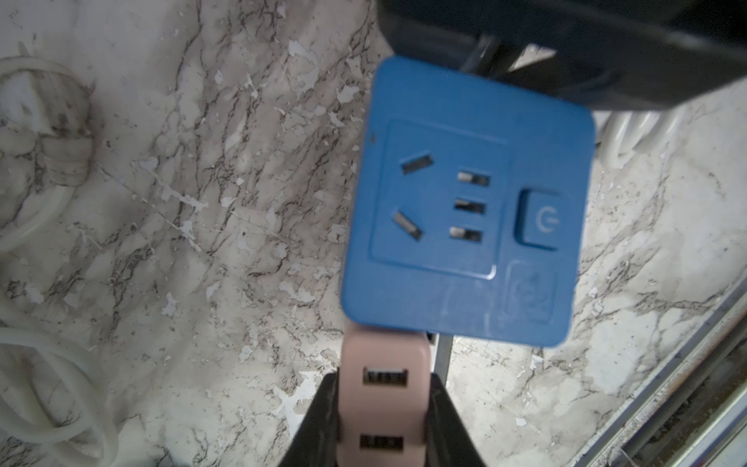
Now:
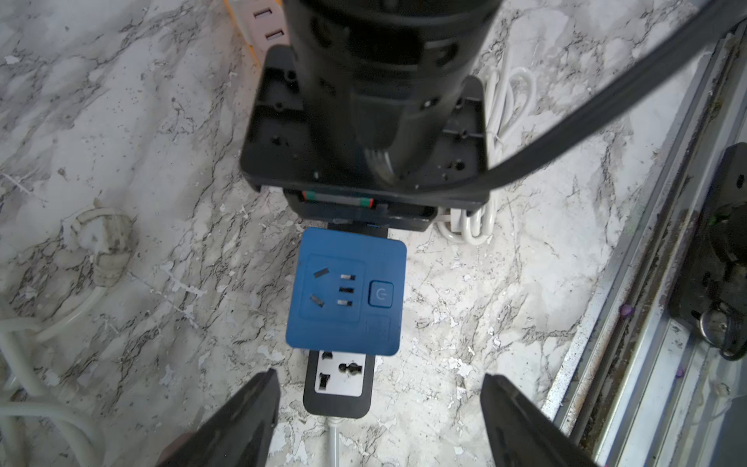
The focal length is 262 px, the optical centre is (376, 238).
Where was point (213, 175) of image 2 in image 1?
[200, 18]
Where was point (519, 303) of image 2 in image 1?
[643, 259]
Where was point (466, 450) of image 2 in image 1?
[530, 422]
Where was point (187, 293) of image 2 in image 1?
[182, 204]
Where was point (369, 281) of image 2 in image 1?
moved
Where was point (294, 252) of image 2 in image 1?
[327, 157]
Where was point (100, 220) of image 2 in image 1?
[26, 78]
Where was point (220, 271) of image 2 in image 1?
[223, 176]
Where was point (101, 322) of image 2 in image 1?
[77, 233]
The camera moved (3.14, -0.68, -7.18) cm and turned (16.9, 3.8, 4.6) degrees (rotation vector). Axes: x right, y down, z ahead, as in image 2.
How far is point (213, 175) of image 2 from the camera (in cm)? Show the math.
Same point in image 1: (200, 18)
Lens distortion: small, but non-square pixels can throw off triangulation
Estimated depth ≈ 23.9 cm
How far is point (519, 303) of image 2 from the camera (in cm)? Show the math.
Same point in image 1: (643, 259)
Lens distortion: small
Without the rotation = (643, 259) rotated by (-16.9, -3.8, -4.6) degrees = (627, 315)
Disparity in x = 627 − 519 = 108 px
Pixels from centre = 627 − 376 = 251 px
Depth = (focal length × move right − pixels from centre × move ahead) / disparity = (262 × 3.14 − 251 × (-7.18)) / 108 = (822.68 − (-1802.18)) / 108 = 2624.86 / 108 = 24.3 cm
